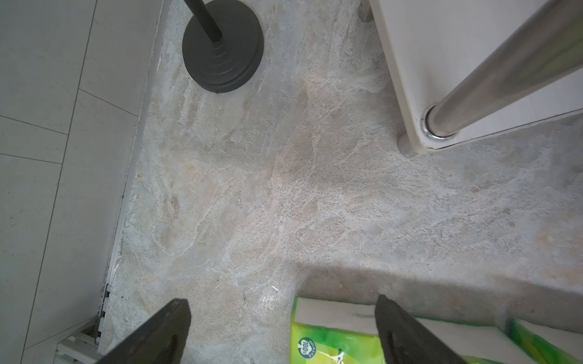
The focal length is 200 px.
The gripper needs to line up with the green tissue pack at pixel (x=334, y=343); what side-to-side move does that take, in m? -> 0.043 m right
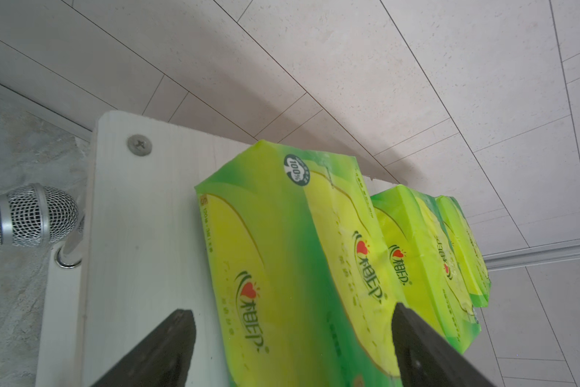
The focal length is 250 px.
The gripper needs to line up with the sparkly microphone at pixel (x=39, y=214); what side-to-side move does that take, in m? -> 0.211 m left
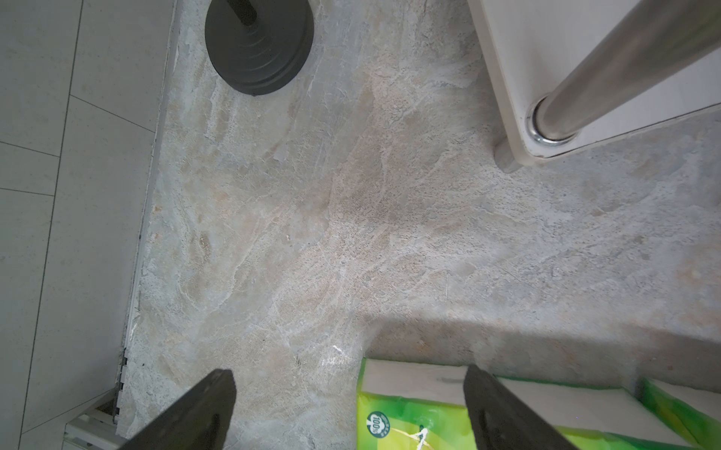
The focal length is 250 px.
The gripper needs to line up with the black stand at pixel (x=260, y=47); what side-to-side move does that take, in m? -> 0.086 m left
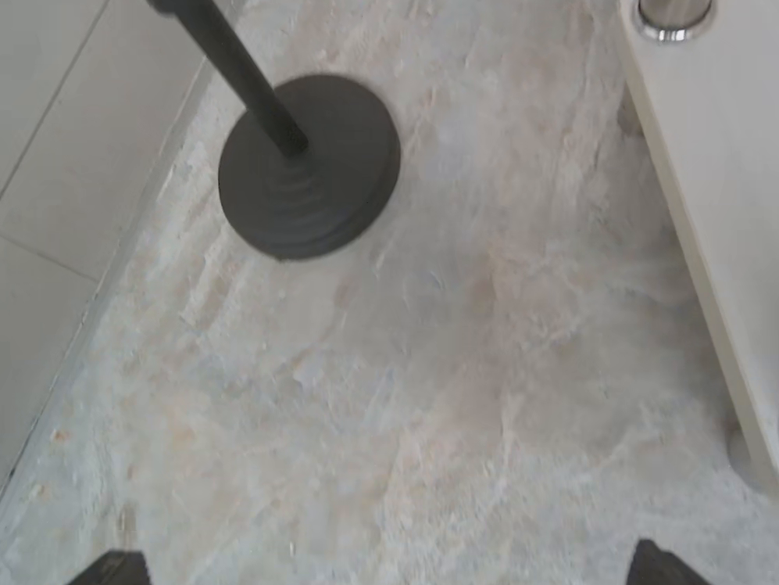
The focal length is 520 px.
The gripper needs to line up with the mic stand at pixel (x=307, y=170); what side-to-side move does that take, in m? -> 0.047 m left
